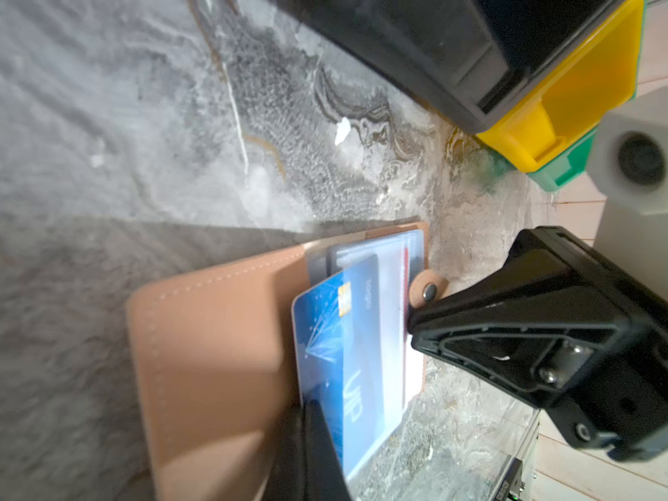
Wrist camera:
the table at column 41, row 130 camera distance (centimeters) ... 5
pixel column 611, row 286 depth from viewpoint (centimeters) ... 15
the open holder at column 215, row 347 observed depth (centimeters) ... 7
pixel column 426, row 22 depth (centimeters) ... 9
